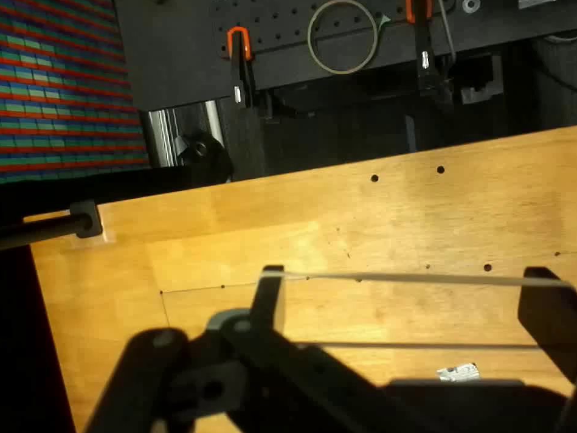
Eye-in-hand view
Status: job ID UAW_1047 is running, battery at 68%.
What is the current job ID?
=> The current job ID is UAW_1047.
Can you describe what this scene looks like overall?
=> A pale wooden work surface with a few dark holes fills much of the view, with black gripper parts and a pale band stretched across them in the foreground. Behind it is a dark surface with rows of holes, a round ring and clamps with orange parts. A patterned area of green, blue and red stripes is at the upper left.
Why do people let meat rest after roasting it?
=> Resting helps the meat hold on to its juices when it is cut.
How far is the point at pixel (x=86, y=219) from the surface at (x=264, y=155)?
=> 86.5 cm
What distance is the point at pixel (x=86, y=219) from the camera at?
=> 68.2 cm
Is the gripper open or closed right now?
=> It looks open.
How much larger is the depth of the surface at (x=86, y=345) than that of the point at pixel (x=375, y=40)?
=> 23.8 cm
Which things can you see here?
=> I can see a wooden work surface, black gripper parts, a pale stretched band, a round ring, clamps with orange parts, a small silvery scrap and a striped multicoloured area.
